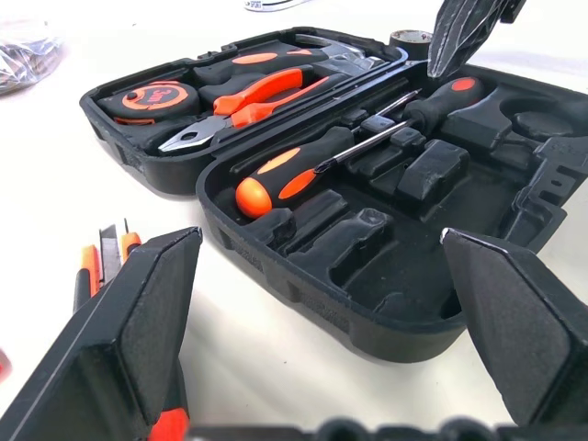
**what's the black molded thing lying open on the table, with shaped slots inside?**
a tool case

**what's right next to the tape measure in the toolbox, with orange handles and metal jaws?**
a pair of pliers

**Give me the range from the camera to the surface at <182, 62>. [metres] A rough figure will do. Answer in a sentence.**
It's about 0.31 m away.

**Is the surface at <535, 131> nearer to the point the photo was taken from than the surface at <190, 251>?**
No.

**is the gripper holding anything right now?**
no, nothing between the fingers

